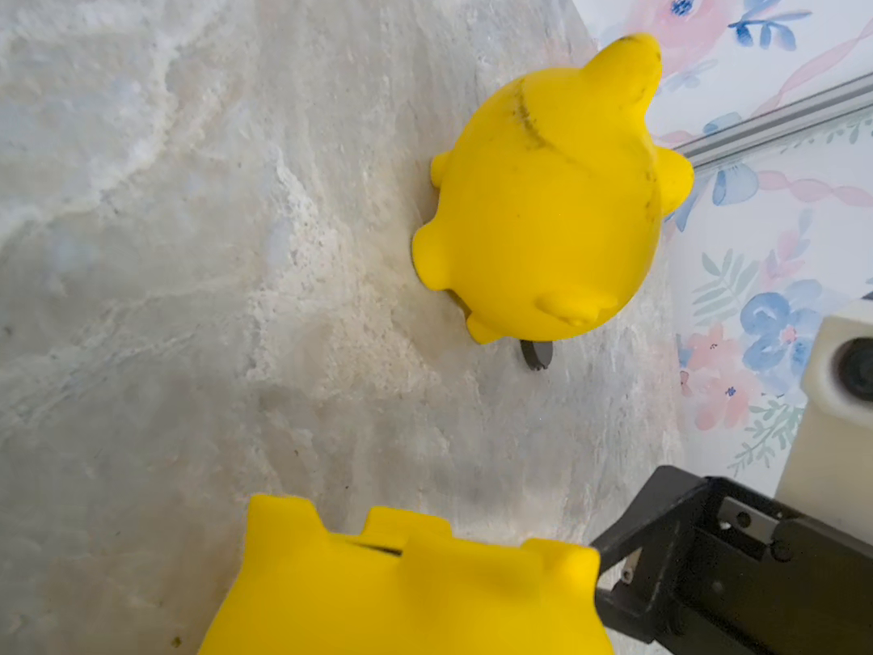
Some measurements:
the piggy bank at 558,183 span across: 13.1 cm
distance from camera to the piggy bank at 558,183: 20.8 cm
